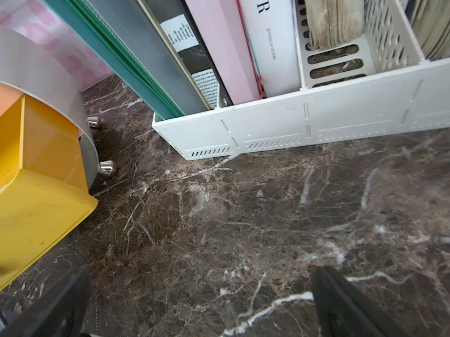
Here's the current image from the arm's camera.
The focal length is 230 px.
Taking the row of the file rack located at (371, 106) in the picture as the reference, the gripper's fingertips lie below it.
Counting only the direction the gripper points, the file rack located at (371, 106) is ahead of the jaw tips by 5.4 inches.
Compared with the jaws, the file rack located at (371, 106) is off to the right.
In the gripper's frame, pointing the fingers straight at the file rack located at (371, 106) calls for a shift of 6.0 inches right and 1.1 inches up.
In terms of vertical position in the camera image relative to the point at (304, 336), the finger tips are further up.
